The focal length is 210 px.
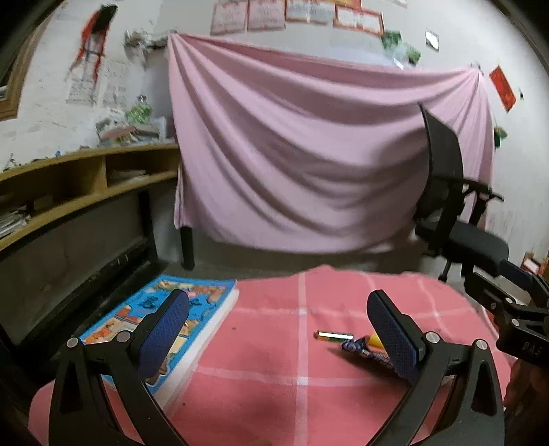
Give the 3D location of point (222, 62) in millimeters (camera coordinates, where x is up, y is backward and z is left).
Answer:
(784, -717, 243)

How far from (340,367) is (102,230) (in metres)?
1.11

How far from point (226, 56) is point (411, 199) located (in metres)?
1.12

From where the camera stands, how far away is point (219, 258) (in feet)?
3.78

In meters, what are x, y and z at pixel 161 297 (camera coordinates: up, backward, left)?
(-0.086, -0.237, 0.149)

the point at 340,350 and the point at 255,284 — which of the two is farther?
the point at 255,284

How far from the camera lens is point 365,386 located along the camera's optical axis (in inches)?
5.38

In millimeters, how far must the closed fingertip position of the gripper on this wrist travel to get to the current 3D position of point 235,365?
101

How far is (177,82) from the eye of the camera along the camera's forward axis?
0.72m

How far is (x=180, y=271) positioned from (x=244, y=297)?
1017 mm

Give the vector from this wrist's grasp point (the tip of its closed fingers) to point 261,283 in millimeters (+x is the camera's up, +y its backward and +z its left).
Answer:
(-40, -167, 20)

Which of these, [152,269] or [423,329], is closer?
[423,329]

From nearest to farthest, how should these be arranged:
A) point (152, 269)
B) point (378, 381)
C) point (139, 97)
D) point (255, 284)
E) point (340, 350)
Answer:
1. point (378, 381)
2. point (340, 350)
3. point (255, 284)
4. point (139, 97)
5. point (152, 269)

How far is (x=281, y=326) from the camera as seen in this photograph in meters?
0.22

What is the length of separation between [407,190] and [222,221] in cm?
90.2

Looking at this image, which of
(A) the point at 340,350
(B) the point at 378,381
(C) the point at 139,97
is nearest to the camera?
(B) the point at 378,381

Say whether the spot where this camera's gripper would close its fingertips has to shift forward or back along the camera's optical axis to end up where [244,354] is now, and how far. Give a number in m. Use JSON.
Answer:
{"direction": "forward", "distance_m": 0.047}

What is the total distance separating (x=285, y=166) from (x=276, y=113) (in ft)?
0.81

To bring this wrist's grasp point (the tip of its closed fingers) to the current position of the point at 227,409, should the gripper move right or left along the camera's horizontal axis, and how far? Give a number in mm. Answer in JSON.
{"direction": "left", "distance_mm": 38}

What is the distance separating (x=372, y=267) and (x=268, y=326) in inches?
41.14

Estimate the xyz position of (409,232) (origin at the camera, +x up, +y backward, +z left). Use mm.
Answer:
(-2, -931, -694)

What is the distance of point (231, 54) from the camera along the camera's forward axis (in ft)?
2.29

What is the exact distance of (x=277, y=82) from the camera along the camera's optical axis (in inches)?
29.84

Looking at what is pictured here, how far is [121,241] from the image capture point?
0.93 metres

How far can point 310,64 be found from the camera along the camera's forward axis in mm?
712

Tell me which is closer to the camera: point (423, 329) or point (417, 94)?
point (423, 329)

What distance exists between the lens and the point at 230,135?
0.83 meters
